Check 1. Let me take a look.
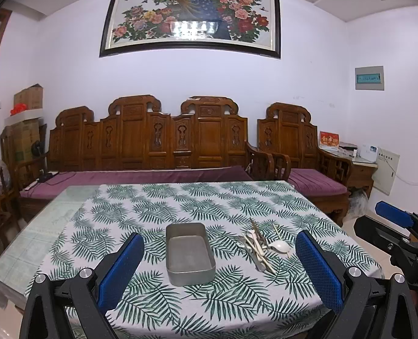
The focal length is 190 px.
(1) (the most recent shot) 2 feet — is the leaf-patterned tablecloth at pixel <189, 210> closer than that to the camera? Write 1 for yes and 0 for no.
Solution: 0
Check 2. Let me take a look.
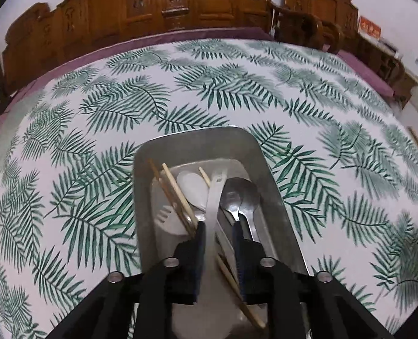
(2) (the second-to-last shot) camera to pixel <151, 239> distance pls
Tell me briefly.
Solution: 1.9 feet.
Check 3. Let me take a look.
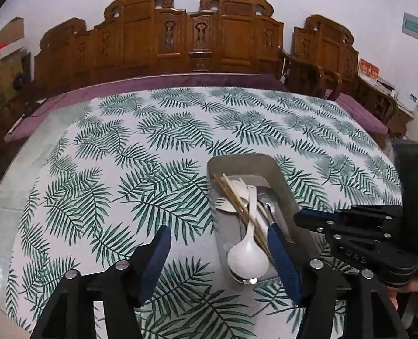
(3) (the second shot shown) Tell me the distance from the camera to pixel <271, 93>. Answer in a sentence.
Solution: I'd estimate 1.1 feet.
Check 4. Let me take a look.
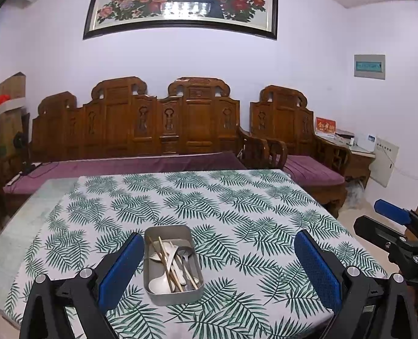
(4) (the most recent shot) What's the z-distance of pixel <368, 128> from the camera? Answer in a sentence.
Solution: Pixel <368, 128> sits about 4.7 feet away.
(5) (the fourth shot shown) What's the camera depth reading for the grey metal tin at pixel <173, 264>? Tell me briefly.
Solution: 1.3 feet.
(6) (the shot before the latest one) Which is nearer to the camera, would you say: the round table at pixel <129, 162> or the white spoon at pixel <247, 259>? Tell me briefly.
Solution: Looks like the white spoon.
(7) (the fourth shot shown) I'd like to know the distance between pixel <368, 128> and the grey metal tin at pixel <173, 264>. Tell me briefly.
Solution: Best guess: 7.2 feet.
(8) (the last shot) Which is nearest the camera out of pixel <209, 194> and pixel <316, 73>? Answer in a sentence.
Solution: Pretty sure it's pixel <209, 194>.
